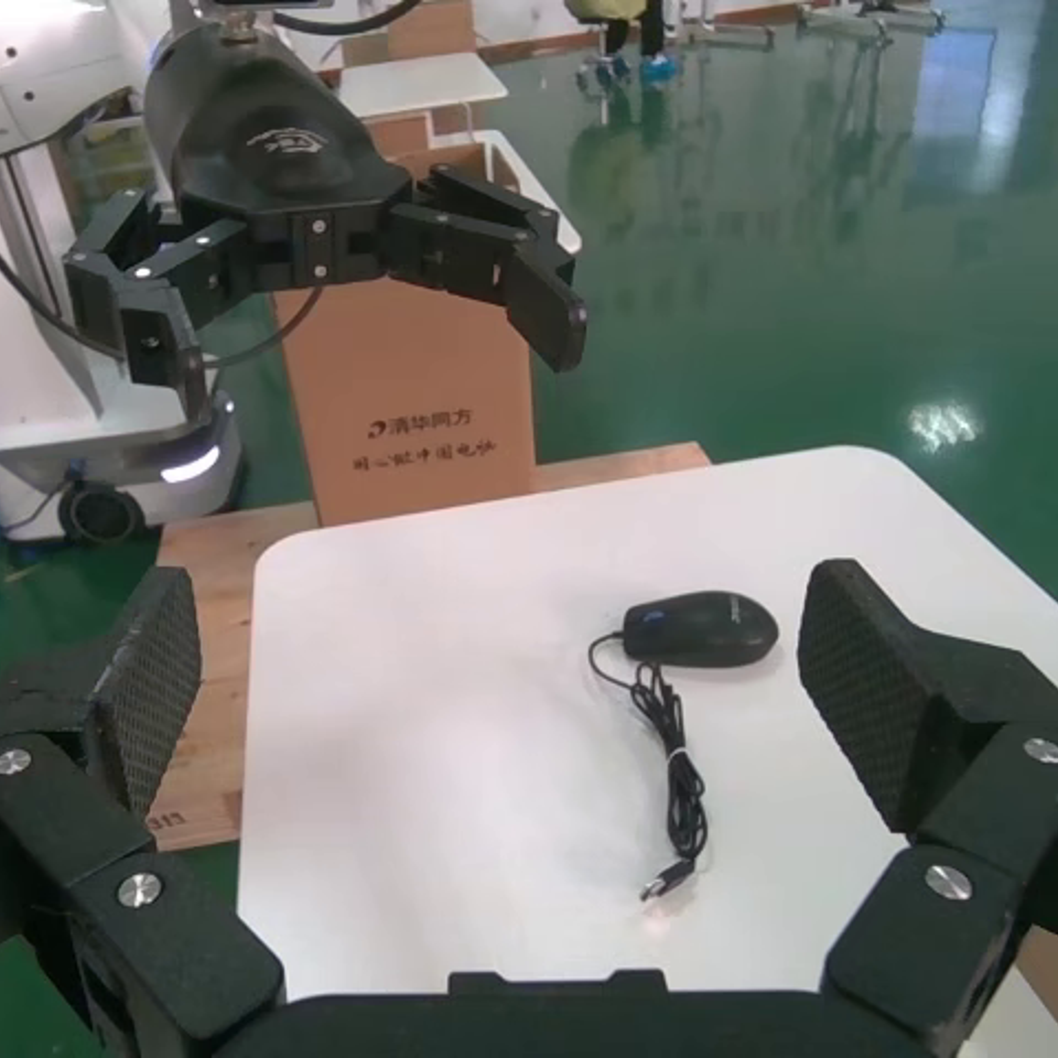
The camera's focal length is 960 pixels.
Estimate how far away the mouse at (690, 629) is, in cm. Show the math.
Real size ≈ 10.7 cm
Endpoints: (622, 629), (776, 629)
Size in the image = 776 - 622 = 154 px
Distance = focal length · real size / size in the image = 960 · 10.7 / 154 = 66.7 cm
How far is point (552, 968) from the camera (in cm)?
49.7
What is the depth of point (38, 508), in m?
2.310
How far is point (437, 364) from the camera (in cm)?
158.1
